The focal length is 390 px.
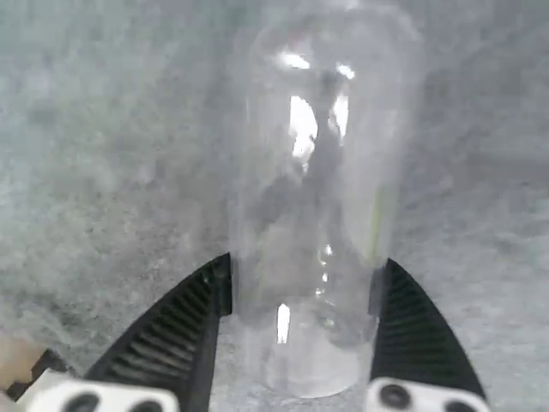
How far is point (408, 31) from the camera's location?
0.104 m

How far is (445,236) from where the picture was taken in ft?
0.419

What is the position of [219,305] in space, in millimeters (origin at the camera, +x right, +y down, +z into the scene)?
(-19, 29, 113)

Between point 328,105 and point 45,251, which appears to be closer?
point 328,105

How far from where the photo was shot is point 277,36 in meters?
0.100

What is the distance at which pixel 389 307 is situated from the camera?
0.105 metres

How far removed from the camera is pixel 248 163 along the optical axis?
113 millimetres

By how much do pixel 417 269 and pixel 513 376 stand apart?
6.6 cm

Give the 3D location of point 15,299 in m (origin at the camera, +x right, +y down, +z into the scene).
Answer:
(-0.092, 0.032, 0.133)

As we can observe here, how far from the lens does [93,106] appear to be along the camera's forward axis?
10.9 cm

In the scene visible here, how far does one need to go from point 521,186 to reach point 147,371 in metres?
0.118

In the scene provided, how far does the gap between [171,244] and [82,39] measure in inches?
2.51

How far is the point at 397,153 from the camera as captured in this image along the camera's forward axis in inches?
4.49

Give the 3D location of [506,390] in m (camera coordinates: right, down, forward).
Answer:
(0.089, 0.073, 0.154)

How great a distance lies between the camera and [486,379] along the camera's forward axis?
0.499 ft

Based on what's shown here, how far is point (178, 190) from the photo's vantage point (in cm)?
11.9

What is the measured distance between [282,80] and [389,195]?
0.155 ft

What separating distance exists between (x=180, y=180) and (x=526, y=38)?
10.6 cm

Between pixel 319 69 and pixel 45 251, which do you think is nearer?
pixel 319 69

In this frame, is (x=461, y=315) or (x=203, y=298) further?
(x=461, y=315)

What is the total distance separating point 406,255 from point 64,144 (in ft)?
0.365
